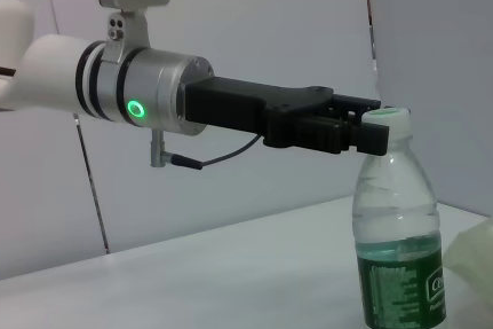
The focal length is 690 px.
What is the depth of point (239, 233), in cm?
87.9
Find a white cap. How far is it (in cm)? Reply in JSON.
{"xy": [397, 118], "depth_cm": 45.0}
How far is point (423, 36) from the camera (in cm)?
84.2
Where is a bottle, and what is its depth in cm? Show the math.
Position in the image: (395, 204)
Opposite edges: (355, 241), (440, 234)
Span in pixels = sqrt((440 - 355)^2 + (241 - 234)^2) = 85 px
Physical span: about 5.8 cm
Distance from the camera = focal length * physical span / span in pixels = 690 * 5.8 / 85 = 47.1 cm
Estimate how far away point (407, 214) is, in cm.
45.9
